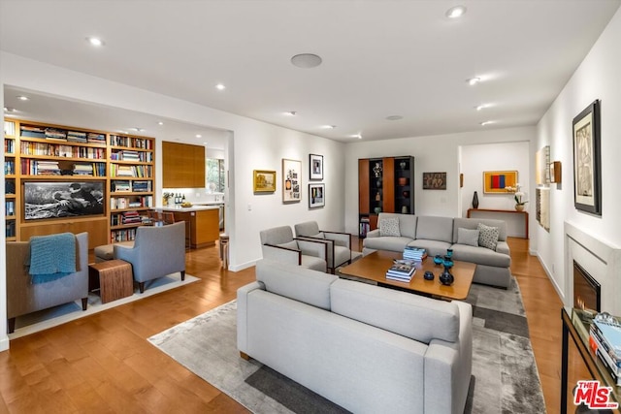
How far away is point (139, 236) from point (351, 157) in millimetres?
5780

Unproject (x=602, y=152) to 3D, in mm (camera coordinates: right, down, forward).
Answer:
(2329, -434, 2283)

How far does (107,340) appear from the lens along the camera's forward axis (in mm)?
2709

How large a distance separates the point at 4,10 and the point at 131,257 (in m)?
2.80

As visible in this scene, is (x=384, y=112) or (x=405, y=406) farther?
(x=384, y=112)

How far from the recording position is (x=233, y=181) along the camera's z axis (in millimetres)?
4824

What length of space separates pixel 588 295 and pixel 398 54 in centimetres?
272

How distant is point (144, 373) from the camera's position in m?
2.23

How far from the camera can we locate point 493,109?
4.46m

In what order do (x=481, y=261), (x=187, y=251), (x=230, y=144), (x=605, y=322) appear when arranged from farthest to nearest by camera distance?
(x=187, y=251) → (x=230, y=144) → (x=481, y=261) → (x=605, y=322)

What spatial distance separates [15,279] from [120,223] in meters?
3.89

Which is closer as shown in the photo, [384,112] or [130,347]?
[130,347]

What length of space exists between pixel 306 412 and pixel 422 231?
4118mm

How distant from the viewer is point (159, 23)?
211cm

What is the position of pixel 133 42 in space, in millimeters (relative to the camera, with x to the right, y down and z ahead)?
(-1470, -1369, 2373)

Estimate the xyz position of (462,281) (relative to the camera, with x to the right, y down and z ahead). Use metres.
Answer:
(1.60, 0.79, 3.02)

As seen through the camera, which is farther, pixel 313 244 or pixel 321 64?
pixel 313 244

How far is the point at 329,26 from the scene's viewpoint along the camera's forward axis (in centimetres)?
214

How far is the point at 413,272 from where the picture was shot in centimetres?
325

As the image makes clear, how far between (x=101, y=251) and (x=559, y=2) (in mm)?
5678

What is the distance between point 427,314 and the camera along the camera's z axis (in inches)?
61.3

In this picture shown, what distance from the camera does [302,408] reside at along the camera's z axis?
185 centimetres

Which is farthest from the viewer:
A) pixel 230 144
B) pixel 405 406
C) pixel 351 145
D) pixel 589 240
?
pixel 351 145
